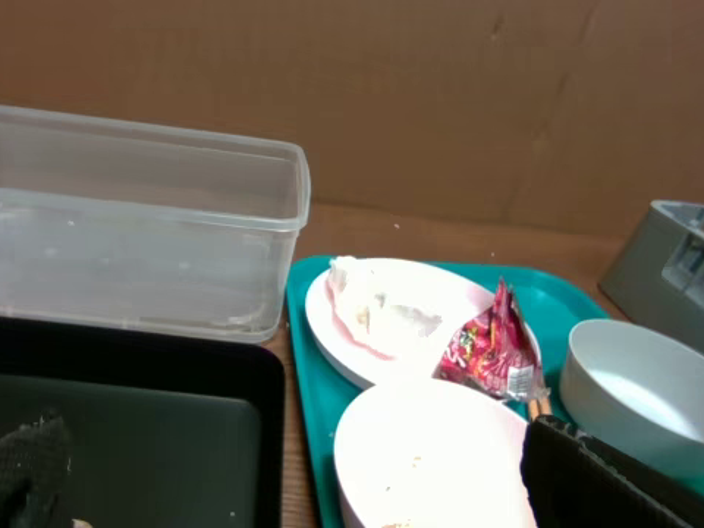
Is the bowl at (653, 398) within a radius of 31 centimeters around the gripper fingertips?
No.
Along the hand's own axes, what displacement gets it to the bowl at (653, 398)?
Right 27.4 centimeters, then down 18.0 centimeters, then forward 21.1 centimeters.
